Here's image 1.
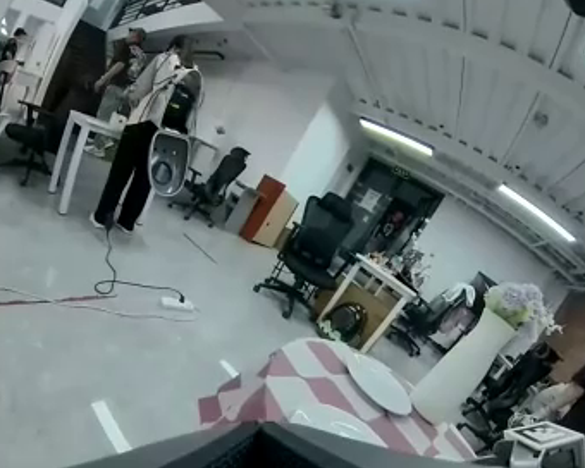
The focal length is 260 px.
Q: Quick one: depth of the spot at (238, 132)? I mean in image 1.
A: 4.29 m.
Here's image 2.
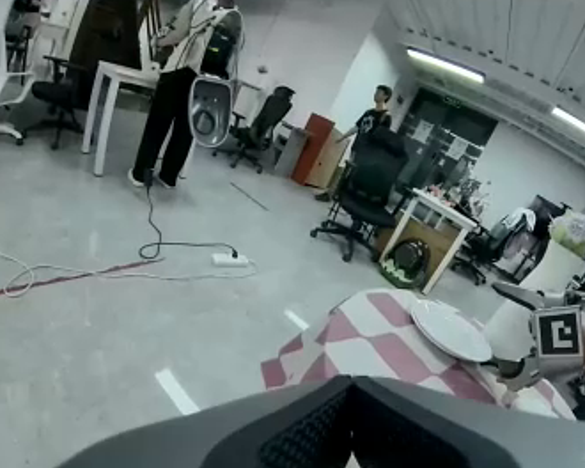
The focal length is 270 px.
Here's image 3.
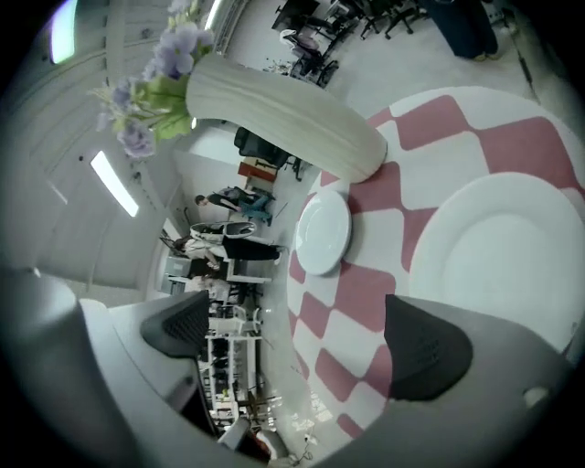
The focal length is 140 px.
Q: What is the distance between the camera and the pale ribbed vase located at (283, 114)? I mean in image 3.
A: 0.11 m.
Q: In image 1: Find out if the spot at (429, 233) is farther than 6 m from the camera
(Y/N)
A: N.
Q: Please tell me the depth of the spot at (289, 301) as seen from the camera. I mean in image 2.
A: 1.39 m.
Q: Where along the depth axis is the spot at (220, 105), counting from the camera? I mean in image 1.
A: 4.49 m.
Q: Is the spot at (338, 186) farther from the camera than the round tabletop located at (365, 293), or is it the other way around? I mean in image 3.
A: The spot at (338, 186).
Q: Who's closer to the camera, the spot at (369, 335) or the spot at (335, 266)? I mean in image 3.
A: The spot at (369, 335).
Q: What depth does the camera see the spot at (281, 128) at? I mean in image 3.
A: 0.13 m.
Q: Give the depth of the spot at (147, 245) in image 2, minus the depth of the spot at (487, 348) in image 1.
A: 1.00 m.
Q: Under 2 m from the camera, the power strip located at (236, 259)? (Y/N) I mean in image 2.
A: Y.
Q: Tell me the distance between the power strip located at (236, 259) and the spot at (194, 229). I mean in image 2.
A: 0.39 m.
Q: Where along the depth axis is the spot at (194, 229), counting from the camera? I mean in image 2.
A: 1.70 m.
